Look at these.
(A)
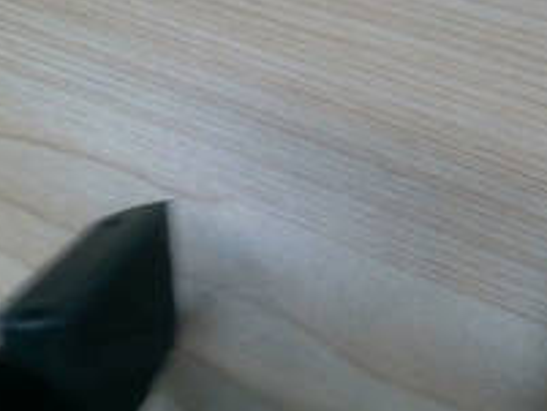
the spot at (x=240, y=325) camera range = 4.1 inches
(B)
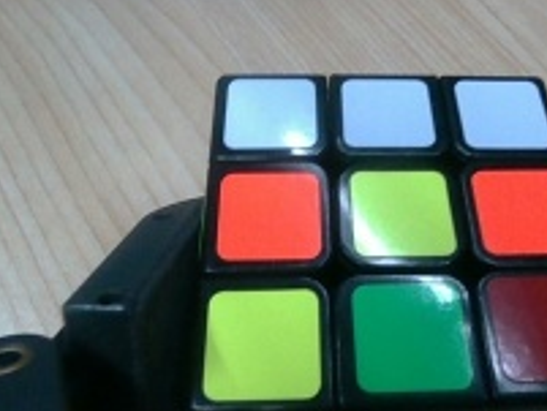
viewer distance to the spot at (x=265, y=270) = 2.9 inches
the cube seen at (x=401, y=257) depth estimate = 2.8 inches
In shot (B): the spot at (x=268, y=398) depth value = 2.6 inches
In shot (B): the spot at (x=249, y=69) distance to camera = 7.1 inches
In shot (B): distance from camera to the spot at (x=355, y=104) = 3.3 inches
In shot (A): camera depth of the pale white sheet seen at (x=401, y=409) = 3.7 inches
